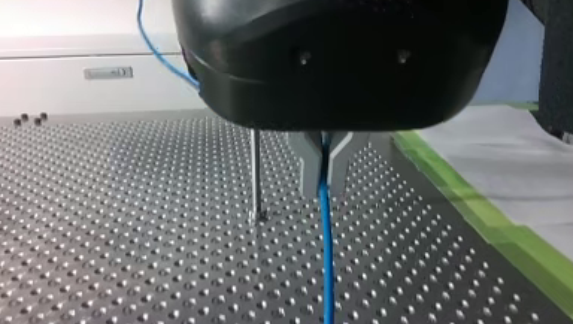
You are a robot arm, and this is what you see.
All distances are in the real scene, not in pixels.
(1) Between pixel (409,199) and pixel (373,220), how far is it?
Solution: 6.4 cm
(2) Between pixel (114,84) and pixel (6,11), how far is it?
Solution: 45.9 cm
(3) Between pixel (563,218) and pixel (75,208), how far is it?
Solution: 47.4 cm
(4) Does pixel (114,84) lie beyond 260 cm of the camera? True or false?
Solution: false
